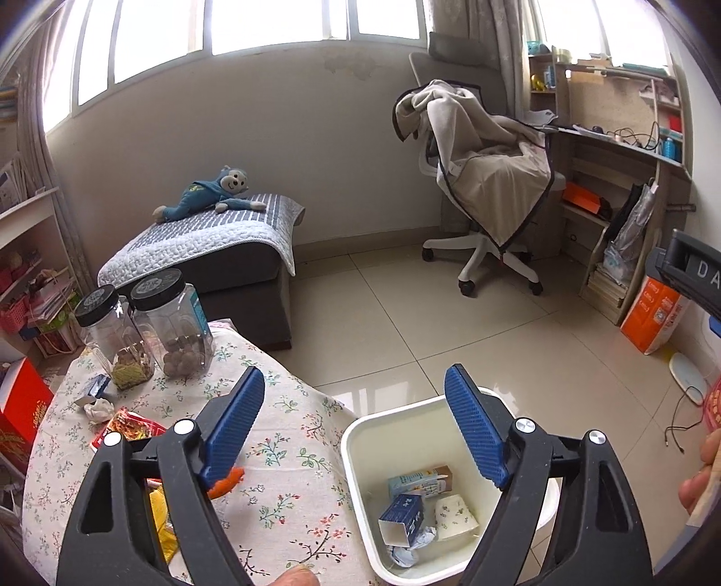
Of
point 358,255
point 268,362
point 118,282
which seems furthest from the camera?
point 358,255

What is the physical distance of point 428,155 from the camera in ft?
3.379

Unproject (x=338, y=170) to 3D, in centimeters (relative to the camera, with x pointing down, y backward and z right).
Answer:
(-56.9, -114.6, -7.4)

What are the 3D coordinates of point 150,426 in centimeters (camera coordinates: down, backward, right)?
(16.0, -24.9, -25.6)

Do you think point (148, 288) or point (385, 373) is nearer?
point (148, 288)

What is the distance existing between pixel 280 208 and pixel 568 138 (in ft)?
4.640

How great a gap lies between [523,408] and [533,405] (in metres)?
0.033

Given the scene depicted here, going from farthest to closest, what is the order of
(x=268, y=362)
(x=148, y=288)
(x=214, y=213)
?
(x=214, y=213) → (x=268, y=362) → (x=148, y=288)

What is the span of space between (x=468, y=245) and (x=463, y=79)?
0.796m

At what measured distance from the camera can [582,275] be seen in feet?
3.580

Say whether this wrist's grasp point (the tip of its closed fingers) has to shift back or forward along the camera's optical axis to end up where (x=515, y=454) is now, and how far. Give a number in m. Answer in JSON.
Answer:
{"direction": "back", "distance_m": 0.069}

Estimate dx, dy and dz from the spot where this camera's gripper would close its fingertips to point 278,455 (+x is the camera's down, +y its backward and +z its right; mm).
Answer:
(149, -151, -90)

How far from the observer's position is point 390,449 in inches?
13.93

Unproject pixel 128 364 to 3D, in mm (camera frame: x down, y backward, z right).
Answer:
(111, -341, -380)

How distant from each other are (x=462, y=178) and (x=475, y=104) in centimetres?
31.1

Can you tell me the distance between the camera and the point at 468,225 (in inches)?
52.57

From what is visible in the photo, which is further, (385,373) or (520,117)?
(520,117)

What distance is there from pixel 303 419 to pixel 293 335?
1.832 ft

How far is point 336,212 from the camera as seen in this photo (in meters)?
1.247

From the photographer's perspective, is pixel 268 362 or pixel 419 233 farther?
pixel 419 233

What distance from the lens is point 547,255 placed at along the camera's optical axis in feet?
4.108

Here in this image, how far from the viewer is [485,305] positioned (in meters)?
0.938

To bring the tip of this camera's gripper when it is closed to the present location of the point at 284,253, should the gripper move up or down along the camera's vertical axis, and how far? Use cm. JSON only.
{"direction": "up", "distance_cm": 14.2}

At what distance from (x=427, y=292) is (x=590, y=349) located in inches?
26.11

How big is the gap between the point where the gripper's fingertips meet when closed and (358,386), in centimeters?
59.1

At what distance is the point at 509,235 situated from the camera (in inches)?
29.65

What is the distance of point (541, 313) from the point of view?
870mm
